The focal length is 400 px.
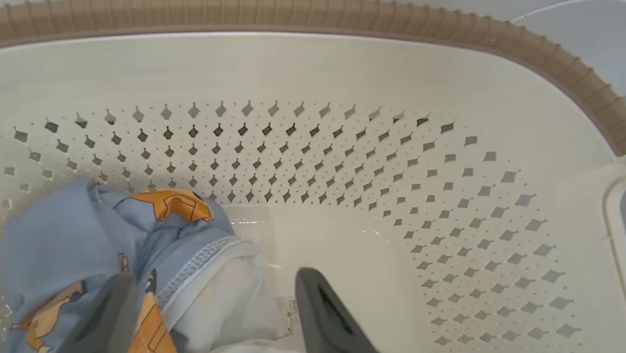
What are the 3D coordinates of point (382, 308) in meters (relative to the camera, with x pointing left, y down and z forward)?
(-0.042, 0.083, 0.258)

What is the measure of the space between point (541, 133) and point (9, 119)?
0.22 metres

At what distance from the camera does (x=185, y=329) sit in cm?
17.6

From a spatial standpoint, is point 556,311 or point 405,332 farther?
point 405,332

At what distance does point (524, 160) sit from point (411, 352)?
0.13 m

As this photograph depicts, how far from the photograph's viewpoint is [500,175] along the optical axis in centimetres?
19.7

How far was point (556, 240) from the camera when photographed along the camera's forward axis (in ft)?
0.60

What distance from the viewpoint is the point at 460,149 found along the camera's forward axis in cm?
20.4

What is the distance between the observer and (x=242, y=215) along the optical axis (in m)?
0.25

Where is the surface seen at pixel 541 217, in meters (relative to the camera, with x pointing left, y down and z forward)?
(-0.093, 0.018, 0.188)

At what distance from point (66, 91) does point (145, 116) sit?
3.5 centimetres

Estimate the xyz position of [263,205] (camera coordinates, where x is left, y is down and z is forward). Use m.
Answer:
(0.032, 0.019, 0.255)

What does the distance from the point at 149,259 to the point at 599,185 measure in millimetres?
190

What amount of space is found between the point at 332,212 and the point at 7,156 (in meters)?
0.19

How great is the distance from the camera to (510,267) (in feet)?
0.65

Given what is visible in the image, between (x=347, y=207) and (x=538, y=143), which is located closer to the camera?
(x=538, y=143)

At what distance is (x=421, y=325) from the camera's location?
24.1 cm

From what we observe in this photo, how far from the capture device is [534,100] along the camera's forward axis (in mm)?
177

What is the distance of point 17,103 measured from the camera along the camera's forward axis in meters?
0.14

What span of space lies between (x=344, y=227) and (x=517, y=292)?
10.3cm
